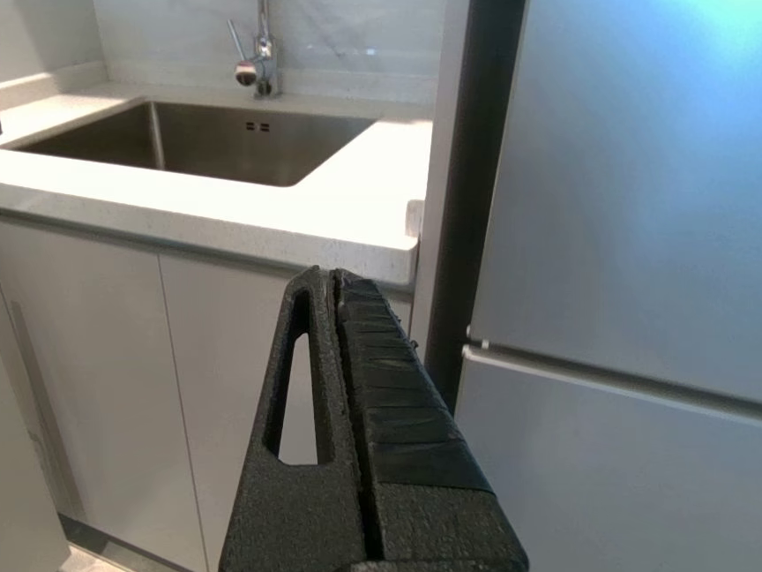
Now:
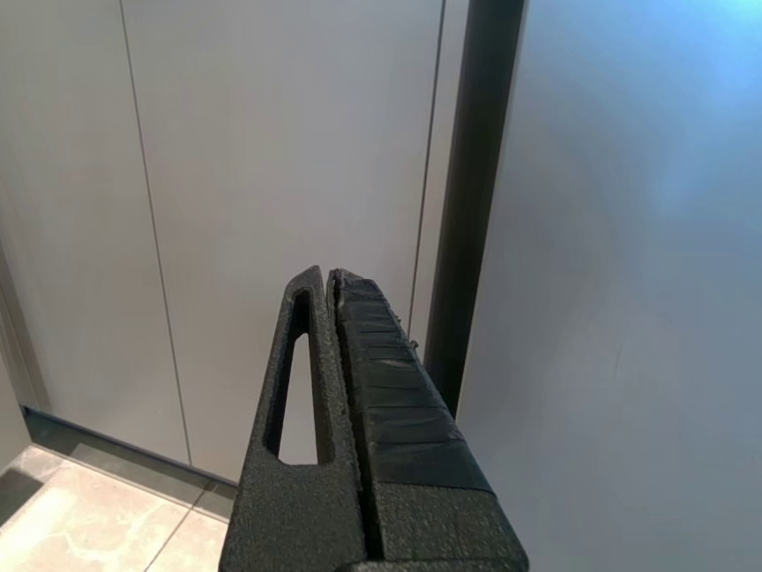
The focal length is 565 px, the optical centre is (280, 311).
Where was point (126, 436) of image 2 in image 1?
[151, 546]
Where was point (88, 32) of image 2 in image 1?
[124, 278]
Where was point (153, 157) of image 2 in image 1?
[175, 365]
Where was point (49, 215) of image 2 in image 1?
[88, 388]
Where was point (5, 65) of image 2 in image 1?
[54, 286]
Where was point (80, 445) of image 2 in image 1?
[110, 543]
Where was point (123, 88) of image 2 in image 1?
[151, 318]
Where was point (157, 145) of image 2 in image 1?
[179, 358]
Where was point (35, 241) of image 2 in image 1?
[75, 402]
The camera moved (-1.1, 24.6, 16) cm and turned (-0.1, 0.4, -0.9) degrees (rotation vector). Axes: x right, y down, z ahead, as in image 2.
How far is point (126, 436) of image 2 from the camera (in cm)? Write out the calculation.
Match in image 1: (151, 546)
Lens distortion: small
Corrected for the turn = (151, 546) rotated by (0.1, -0.4, 0.9) degrees = (143, 543)
Disparity in y = 543 - 436 = 107 px
Pixels from centre = 543 - 311 = 232 px
Depth = (focal length * move down - pixels from centre * move ahead) / disparity = (565 * 24.6 - 232 * 16) / 107 = (13899 - 3712) / 107 = 10187 / 107 = 95.2 cm
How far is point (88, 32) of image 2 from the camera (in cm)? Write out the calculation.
Match in image 1: (124, 278)
Lens distortion: small
Corrected for the turn = (124, 278) rotated by (0.1, -0.4, 0.9) degrees = (120, 274)
Disparity in y = 274 - 32 = 242 px
Pixels from centre = 274 - 311 = -37 px
Depth = (focal length * move down - pixels from centre * move ahead) / disparity = (565 * 24.6 - (-37) * 16) / 242 = (13899 - (-592)) / 242 = 14491 / 242 = 59.9 cm
